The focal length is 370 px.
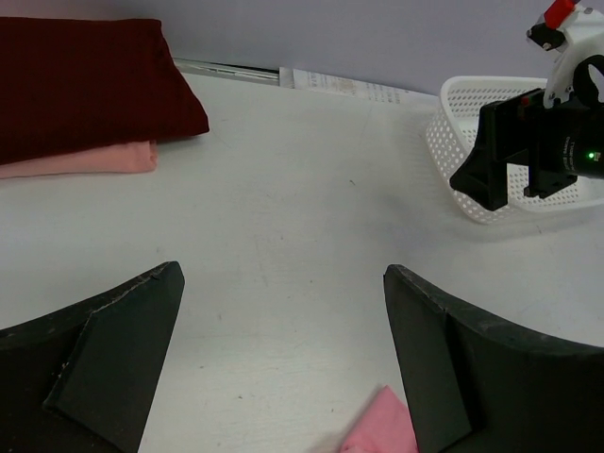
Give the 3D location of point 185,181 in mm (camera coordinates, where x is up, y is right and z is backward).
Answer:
(59, -133, -449)

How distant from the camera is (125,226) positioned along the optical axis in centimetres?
40.4

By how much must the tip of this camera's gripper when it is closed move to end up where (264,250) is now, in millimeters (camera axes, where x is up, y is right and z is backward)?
(-7, -30, -286)

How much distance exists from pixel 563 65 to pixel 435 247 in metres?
0.265

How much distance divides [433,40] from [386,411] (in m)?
0.544

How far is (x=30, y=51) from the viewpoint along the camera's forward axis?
0.408 meters

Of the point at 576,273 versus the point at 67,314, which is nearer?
the point at 67,314

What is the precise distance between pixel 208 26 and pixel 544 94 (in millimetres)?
440

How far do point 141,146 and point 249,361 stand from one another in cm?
27.0

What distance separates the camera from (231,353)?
373 millimetres

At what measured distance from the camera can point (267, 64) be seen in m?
0.599

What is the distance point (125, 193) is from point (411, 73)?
1.670 feet

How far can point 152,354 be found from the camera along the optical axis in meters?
0.122

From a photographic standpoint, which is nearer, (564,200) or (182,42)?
(182,42)

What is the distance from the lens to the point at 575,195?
63.9 cm

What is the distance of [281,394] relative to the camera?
1.208ft

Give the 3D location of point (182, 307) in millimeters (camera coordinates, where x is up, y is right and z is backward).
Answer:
(-79, -116, -381)

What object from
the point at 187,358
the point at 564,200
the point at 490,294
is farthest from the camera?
the point at 564,200

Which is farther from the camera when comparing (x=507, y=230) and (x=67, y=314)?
(x=507, y=230)

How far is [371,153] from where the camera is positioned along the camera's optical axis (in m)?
0.555

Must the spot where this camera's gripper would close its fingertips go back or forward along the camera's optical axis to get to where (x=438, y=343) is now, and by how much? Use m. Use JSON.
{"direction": "back", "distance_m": 0.056}

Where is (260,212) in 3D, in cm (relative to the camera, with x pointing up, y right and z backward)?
(2.1, -4.3, -45.7)

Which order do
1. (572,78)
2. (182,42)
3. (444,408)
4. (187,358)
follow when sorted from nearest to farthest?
(444,408) → (572,78) → (187,358) → (182,42)

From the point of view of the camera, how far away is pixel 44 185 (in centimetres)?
40.1

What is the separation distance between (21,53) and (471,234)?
605 millimetres

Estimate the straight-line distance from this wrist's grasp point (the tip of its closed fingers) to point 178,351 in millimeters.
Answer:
258

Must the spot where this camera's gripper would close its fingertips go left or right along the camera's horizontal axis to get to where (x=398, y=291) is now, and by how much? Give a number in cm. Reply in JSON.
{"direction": "right", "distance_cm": 4.1}
